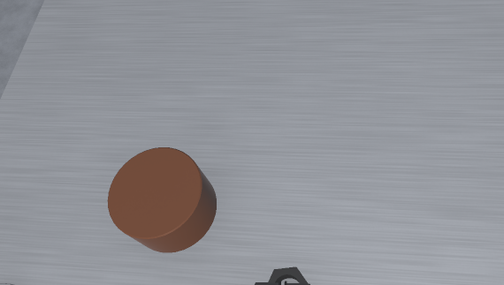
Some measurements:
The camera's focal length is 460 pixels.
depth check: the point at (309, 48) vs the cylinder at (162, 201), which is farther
the point at (309, 48)
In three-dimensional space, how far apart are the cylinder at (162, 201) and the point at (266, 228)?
around 4.7 centimeters
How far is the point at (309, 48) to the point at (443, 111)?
around 7.8 centimeters
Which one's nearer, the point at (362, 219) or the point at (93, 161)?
the point at (362, 219)
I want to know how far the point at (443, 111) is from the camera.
around 21.3 centimeters
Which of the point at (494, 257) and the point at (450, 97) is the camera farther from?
the point at (450, 97)
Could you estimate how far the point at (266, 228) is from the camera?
around 20.5 centimeters
